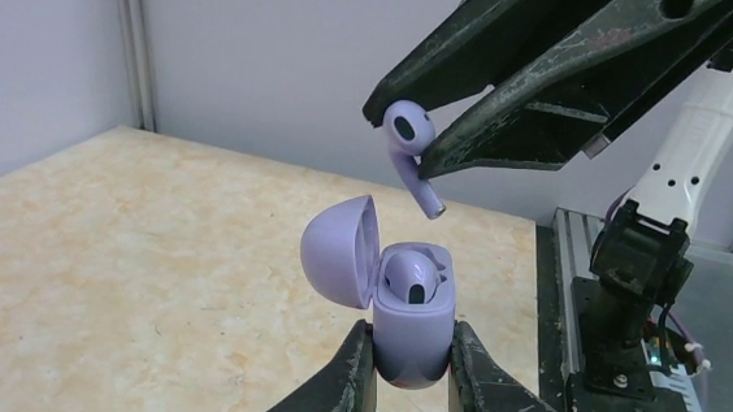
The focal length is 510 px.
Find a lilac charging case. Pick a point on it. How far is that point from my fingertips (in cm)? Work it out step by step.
Where the fingertips would meet: pixel (415, 334), depth ~ 14.9 cm
Lilac charging case: pixel (407, 281), depth ~ 11.7 cm
Forward = object depth - fingertip depth = 11.7 - 14.9 = -3.2 cm
Right of the fingertips ~ -0.2 cm
Down from the fingertips ~ -1.6 cm
Straight-line distance = sqrt(forward**2 + right**2 + down**2) = sqrt((-3.2)**2 + (-0.2)**2 + (-1.6)**2) = 3.6 cm
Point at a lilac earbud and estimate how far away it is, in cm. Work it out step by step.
Position in the image: (410, 128)
Edges: (403, 100), (427, 215)
Apparent span = sqrt((427 - 403)**2 + (215 - 100)**2) = 117 px
True span ~ 3.2 cm
Distance from the camera = focal length * true span / apparent span = 510 * 3.2 / 117 = 13.9 cm
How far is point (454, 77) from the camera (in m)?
0.148
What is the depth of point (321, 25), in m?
0.753
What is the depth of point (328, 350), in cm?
48.6
